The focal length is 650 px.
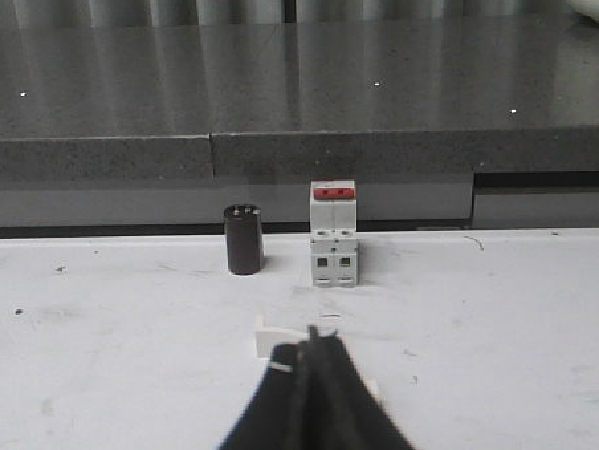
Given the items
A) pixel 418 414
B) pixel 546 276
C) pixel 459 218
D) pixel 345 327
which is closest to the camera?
pixel 418 414

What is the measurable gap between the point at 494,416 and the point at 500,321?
95mm

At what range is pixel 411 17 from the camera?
114.2 cm

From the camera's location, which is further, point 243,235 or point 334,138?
point 334,138

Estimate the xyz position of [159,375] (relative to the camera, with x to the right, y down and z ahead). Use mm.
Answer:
(-88, 95, 416)

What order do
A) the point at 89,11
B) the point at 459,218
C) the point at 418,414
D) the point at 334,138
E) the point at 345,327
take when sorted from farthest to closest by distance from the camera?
the point at 89,11 > the point at 459,218 > the point at 334,138 > the point at 345,327 > the point at 418,414

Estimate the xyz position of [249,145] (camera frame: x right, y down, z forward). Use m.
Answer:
(-0.042, -0.067, 0.551)

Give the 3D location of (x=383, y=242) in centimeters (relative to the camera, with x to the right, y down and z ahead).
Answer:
(7.3, 1.5, 56.3)

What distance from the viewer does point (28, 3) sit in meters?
1.136

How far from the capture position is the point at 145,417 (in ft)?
1.255

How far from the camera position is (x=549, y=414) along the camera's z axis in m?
0.370

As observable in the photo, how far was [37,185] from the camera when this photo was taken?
58.5 cm

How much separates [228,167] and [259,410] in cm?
48.3

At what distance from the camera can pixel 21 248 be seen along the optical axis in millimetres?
582

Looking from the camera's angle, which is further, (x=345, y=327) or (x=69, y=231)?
(x=69, y=231)

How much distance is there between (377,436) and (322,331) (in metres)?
0.373

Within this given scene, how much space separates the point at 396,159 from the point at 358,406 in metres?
0.473

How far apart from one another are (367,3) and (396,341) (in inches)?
31.65

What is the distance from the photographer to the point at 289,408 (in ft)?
0.290

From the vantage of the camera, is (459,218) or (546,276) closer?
(546,276)

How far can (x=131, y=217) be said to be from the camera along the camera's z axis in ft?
1.968

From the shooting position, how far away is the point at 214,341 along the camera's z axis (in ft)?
1.464

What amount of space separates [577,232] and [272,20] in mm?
721
